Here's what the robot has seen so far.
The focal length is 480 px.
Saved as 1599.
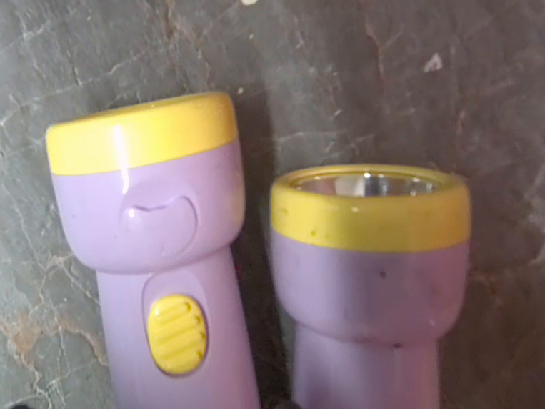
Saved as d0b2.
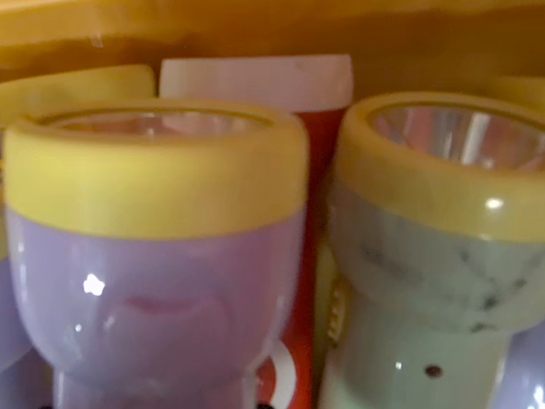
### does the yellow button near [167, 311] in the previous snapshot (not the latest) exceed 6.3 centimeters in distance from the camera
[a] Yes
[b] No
[a]

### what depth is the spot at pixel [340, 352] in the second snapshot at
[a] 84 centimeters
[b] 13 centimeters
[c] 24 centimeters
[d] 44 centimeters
[b]

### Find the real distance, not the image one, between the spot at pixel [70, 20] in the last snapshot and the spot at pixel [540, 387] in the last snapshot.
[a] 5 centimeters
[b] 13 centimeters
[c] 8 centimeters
[b]

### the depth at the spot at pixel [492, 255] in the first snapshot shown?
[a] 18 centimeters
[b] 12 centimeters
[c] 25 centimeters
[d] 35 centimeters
[a]

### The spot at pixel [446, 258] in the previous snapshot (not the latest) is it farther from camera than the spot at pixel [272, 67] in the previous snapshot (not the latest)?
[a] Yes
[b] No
[b]

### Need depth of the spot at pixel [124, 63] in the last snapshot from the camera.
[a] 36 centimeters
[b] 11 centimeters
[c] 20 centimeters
[b]

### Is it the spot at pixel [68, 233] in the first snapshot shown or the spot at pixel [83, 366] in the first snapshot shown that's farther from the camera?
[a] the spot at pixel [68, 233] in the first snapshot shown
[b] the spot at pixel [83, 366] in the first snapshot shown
[b]

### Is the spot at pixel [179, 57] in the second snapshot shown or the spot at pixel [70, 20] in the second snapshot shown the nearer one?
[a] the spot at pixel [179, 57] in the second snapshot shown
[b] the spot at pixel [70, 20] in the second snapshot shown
[b]

